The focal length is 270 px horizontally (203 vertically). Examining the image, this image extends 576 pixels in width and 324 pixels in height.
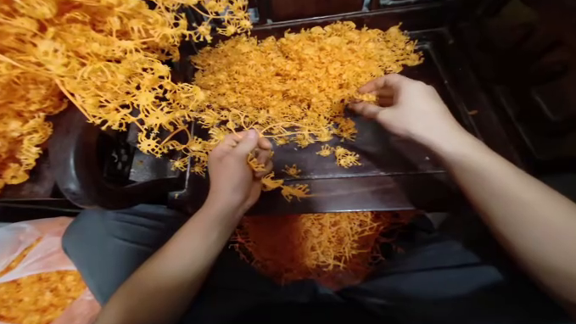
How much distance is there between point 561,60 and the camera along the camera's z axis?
392 mm

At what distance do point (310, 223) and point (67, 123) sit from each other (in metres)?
0.487

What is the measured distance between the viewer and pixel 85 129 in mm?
243

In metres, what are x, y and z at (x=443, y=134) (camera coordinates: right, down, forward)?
(0.159, -0.039, 0.296)

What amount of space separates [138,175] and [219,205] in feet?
2.269

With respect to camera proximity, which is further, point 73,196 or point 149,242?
point 149,242

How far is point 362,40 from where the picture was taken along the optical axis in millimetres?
499

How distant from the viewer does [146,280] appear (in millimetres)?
276

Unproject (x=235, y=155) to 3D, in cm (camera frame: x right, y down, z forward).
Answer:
(-6.2, -1.0, 30.1)

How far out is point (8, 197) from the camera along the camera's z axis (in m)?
0.293

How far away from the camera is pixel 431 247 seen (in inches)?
15.40

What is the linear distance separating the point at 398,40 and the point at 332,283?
2.292 ft

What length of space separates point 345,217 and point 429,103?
0.378 m

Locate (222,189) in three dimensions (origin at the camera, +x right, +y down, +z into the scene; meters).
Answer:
(-0.075, 0.040, 0.295)

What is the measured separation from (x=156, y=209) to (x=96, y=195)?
0.510 ft

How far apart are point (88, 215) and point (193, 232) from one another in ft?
0.630

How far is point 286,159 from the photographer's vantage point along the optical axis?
48.9 cm

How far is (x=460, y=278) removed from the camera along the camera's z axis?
1.195ft

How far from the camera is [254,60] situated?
1.725 feet
